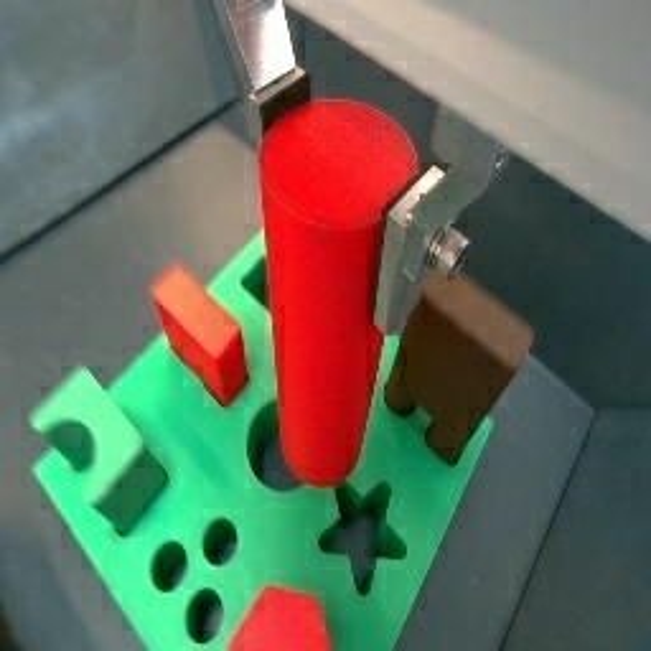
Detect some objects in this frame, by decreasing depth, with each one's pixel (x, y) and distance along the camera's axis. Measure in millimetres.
1. green board with holes: [222, 527]; 266 mm
2. red rectangular block: [199, 331]; 255 mm
3. brown block: [461, 347]; 214 mm
4. green block with notch: [118, 474]; 214 mm

